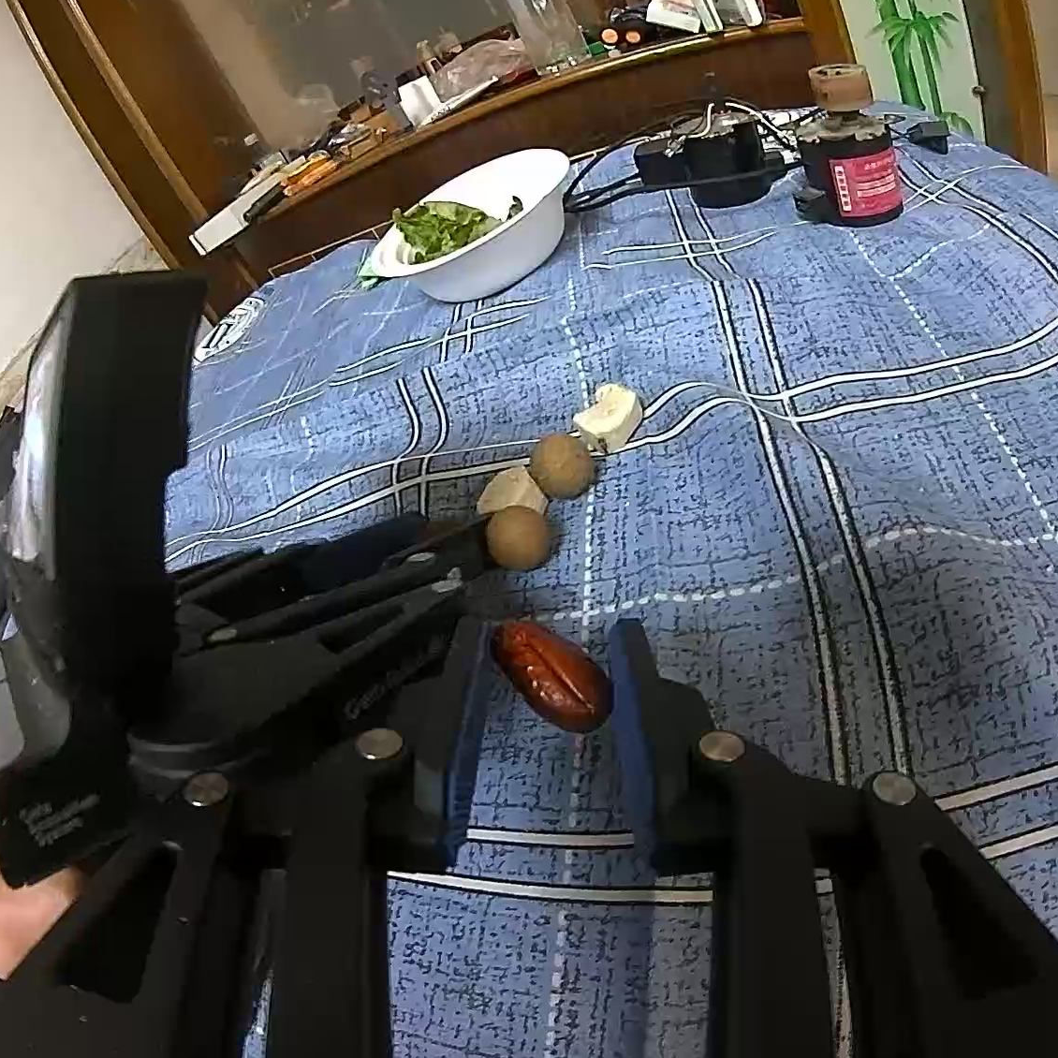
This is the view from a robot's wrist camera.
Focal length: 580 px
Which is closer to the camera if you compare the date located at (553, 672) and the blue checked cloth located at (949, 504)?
When the date located at (553, 672) and the blue checked cloth located at (949, 504) are compared by distance to the camera, the closer is the date.
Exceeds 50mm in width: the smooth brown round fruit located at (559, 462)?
no
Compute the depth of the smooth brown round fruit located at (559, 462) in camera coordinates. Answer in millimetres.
Measured from the camera, the smooth brown round fruit located at (559, 462) is 190mm away.
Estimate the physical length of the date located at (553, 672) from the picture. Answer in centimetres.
Along its longest axis, the date located at (553, 672) measures 2.9cm.
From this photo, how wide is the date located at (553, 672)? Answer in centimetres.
Measured across, the date located at (553, 672) comes to 1.5cm.
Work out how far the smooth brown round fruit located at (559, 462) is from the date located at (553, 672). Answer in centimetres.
The direct distance between the smooth brown round fruit located at (559, 462) and the date located at (553, 672) works out to 9.4cm.
